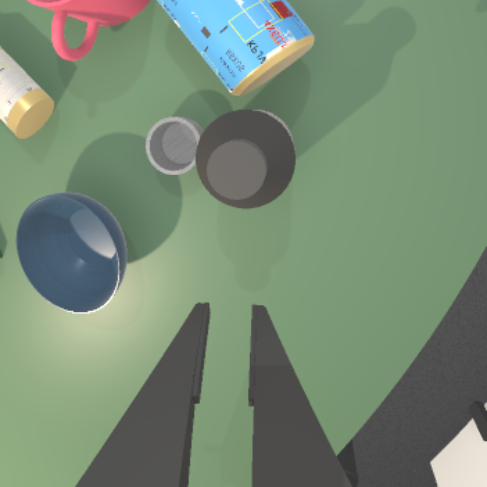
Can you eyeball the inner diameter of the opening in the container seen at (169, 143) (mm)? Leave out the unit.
40
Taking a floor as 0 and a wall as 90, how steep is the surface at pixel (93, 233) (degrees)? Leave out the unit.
0
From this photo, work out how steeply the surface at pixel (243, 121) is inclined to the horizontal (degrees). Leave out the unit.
56
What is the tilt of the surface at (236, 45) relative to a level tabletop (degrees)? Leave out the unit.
19
